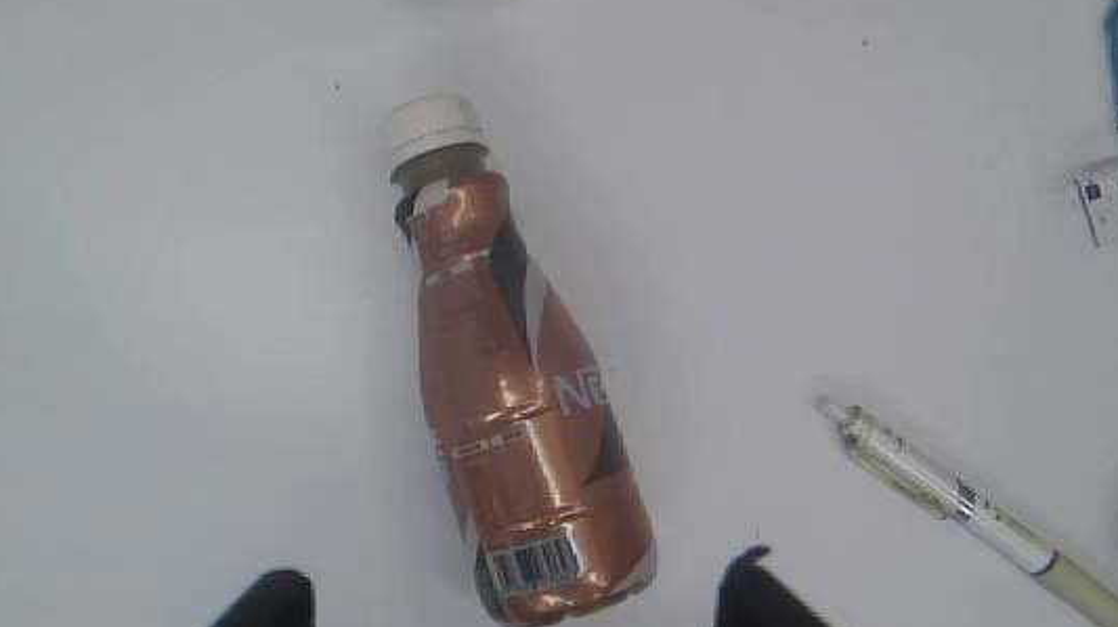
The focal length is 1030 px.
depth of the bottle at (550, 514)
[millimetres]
I'd say 297 millimetres.
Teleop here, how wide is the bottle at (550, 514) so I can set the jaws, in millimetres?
It's about 50 millimetres across.
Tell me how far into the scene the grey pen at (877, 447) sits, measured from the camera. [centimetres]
Its depth is about 35.2 centimetres.
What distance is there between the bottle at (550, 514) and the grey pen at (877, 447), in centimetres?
Looks like 12.8 centimetres.
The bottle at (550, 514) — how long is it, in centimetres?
close to 16.2 centimetres
